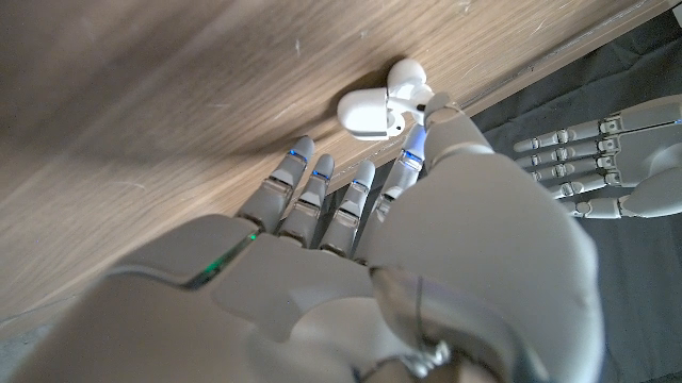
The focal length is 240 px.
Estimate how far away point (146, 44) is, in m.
0.063
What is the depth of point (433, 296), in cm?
5.2
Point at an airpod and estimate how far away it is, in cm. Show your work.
Pixel: (370, 110)
Edges: (348, 131), (424, 84)
Apparent size = √((424 − 348)² + (131 − 84)²) = 89 px
Real size ≈ 4.9 cm
Distance = focal length × real size / apparent size = 240 × 4.9 / 89 = 13.2 cm
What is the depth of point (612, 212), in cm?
27.8
